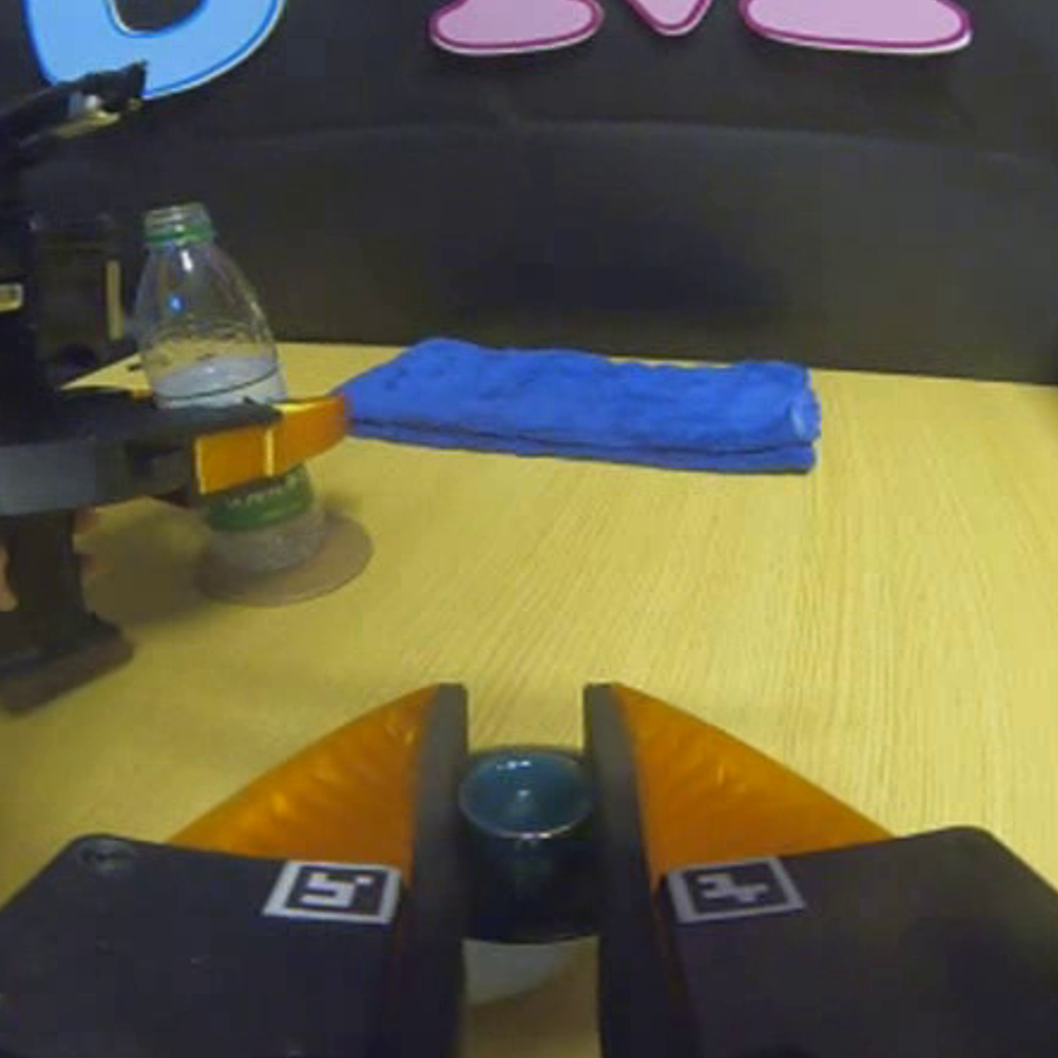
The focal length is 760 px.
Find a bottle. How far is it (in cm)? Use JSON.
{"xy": [201, 333], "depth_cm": 30.2}
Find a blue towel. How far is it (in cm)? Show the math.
Position in the image: (457, 397)
Edges: (340, 389), (817, 421)
Span in the image = sqrt((817 - 340)^2 + (421 - 389)^2) = 478 px
True span ≈ 36.5 cm
Depth = focal length * true span / span in the image = 760 * 36.5 / 478 = 58.0 cm
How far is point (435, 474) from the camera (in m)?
0.511
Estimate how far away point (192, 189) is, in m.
0.638
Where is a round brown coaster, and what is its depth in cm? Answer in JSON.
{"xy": [297, 583], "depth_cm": 39.5}
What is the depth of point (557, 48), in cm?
50.8
